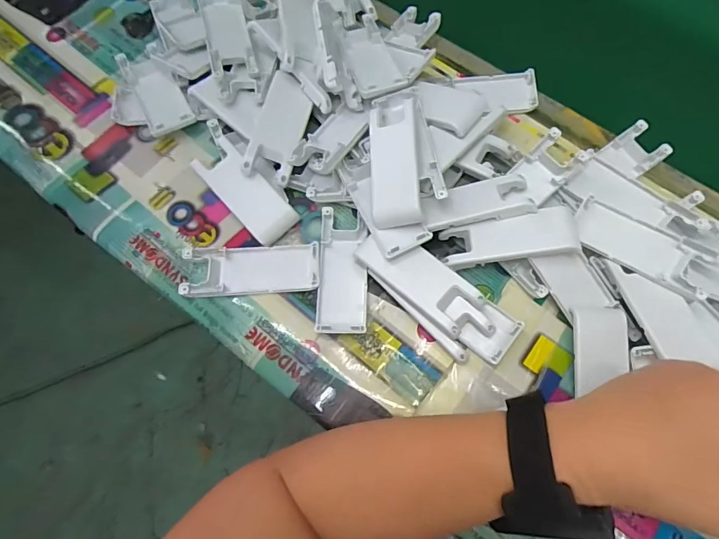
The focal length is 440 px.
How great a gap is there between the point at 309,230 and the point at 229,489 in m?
0.202

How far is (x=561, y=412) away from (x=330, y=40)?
1.184ft

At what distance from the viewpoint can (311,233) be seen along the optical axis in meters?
0.377

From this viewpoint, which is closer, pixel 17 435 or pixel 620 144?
pixel 620 144

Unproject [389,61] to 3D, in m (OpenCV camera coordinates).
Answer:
(0.028, -0.184, 0.386)

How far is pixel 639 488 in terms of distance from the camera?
19.5 cm

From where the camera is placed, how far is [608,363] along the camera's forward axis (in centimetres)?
30.3

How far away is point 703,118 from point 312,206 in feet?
1.706

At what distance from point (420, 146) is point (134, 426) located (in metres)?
1.096

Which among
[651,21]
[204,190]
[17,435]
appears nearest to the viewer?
[204,190]

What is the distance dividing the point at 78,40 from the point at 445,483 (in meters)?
0.527

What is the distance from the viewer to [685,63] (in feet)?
1.651

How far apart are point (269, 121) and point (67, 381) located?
3.408 feet

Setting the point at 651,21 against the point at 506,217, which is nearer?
the point at 506,217

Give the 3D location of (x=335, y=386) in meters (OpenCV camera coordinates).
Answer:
(-0.017, 0.088, 0.330)

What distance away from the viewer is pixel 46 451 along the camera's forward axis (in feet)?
3.539

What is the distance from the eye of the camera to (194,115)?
409mm

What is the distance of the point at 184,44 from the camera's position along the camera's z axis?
0.425m

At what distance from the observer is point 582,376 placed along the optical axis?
0.303 m

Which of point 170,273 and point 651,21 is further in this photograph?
point 651,21

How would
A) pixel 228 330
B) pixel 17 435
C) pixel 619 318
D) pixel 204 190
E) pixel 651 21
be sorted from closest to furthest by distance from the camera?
pixel 619 318
pixel 228 330
pixel 204 190
pixel 651 21
pixel 17 435

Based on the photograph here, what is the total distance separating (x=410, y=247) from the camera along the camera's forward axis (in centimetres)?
32.8

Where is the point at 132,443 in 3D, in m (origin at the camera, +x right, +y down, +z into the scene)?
(-0.555, 0.431, 1.139)
